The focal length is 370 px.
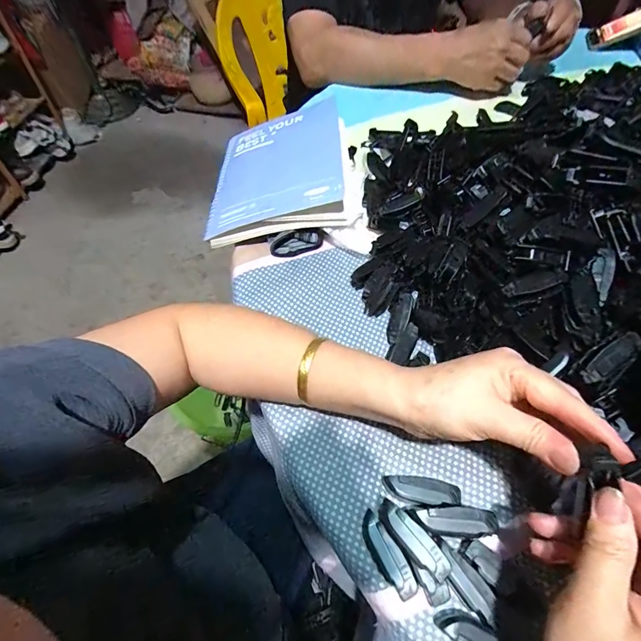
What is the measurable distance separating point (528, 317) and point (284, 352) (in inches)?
8.00

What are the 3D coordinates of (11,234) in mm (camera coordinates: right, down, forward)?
(-1331, -370, 1587)

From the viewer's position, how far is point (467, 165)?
0.412 m

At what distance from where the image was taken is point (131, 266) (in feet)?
5.765

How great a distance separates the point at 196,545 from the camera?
1.357ft

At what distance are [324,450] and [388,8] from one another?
100.7cm

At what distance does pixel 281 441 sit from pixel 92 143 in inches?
105.72

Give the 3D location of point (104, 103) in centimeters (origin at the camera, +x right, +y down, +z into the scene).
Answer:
(-134.7, -135.3, 229.4)

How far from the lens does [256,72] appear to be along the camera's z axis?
1.440m

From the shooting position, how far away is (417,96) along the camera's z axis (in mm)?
618

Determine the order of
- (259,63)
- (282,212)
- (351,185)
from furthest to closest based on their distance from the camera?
(259,63) > (351,185) > (282,212)

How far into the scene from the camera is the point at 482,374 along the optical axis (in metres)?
0.224

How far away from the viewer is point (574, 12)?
22.80 inches

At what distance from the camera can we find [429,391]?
22.6 centimetres

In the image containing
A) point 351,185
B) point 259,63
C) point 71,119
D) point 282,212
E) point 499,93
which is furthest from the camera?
point 71,119

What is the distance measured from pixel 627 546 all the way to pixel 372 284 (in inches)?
10.48

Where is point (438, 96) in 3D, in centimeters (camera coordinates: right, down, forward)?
(19.7, -37.3, 61.4)

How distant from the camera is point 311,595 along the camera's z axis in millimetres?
704

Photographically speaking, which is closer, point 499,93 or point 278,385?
point 278,385

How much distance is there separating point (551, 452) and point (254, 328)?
0.737 feet

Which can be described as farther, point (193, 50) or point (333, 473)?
point (193, 50)

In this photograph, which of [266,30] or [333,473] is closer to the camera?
[333,473]

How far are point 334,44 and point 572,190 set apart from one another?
60.5 cm
